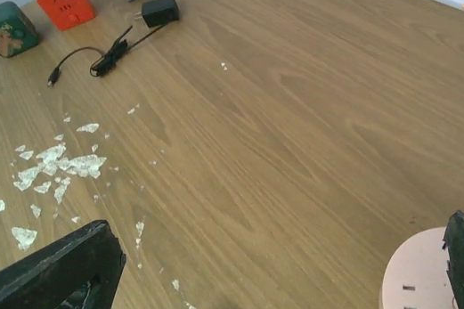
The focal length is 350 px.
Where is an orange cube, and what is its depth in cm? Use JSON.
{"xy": [66, 1], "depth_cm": 53.5}
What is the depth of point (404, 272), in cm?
23.0
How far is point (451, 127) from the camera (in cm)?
33.0
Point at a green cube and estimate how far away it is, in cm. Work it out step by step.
Position in the image: (12, 28)
Edges: (17, 5), (17, 54)
Size in pixels = 54 - 5 = 49 px
Real size ≈ 7.4 cm
Depth = focal length * real size / size in pixels = 350 * 7.4 / 49 = 52.9 cm
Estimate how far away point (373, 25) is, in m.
0.444
